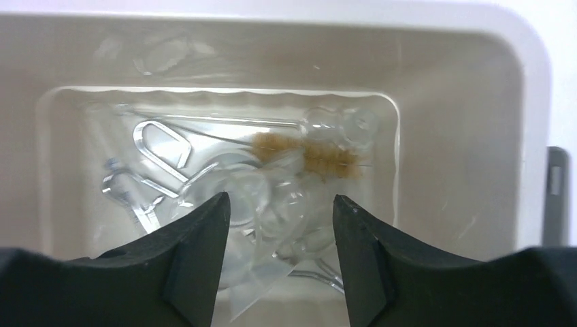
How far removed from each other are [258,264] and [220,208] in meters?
0.15

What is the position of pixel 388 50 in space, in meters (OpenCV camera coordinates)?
(0.050, -0.054, 0.142)

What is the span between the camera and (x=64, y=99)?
0.713 ft

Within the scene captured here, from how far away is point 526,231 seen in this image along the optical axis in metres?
0.12

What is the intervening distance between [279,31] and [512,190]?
4.68 inches

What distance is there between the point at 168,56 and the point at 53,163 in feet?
0.46

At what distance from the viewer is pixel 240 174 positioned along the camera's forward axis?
0.26 meters

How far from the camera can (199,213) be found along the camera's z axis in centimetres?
11.1

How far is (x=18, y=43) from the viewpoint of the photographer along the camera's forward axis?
0.14m

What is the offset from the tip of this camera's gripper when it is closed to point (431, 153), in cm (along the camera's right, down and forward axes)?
(9.2, -2.4, 3.1)

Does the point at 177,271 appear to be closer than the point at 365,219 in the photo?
Yes

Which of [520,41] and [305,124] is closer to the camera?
[520,41]

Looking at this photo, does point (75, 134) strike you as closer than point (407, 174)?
No

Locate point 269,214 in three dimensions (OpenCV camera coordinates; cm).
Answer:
(-1.5, 4.5, 26.1)

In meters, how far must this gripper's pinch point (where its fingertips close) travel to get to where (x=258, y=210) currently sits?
0.12

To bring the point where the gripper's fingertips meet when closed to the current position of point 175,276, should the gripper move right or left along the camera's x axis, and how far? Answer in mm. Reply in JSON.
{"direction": "left", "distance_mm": 26}

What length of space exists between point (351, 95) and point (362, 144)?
1.83 inches

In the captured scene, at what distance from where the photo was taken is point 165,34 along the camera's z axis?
0.420ft

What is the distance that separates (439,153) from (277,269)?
0.17 metres

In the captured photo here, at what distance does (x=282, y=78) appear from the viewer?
0.641 feet

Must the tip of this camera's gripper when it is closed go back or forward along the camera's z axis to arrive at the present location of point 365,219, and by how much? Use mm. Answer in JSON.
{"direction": "back", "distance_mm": 44}

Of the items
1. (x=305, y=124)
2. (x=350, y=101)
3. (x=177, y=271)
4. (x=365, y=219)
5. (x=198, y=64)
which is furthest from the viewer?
(x=305, y=124)

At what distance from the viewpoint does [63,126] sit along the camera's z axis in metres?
0.22

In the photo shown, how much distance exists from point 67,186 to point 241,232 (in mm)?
143

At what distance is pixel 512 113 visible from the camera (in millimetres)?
123

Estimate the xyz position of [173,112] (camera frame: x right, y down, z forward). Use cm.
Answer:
(-9.5, -4.3, 25.0)

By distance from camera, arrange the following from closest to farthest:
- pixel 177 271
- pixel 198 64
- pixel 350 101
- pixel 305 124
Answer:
1. pixel 177 271
2. pixel 198 64
3. pixel 350 101
4. pixel 305 124
